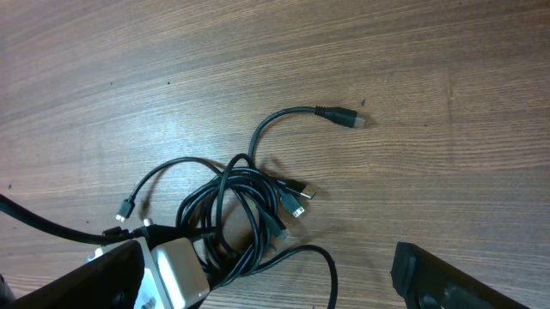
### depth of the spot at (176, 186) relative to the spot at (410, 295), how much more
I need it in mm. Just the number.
265

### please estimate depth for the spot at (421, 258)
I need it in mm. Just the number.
81

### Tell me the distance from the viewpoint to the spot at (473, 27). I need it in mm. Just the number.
261

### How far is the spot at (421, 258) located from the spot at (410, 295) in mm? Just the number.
15

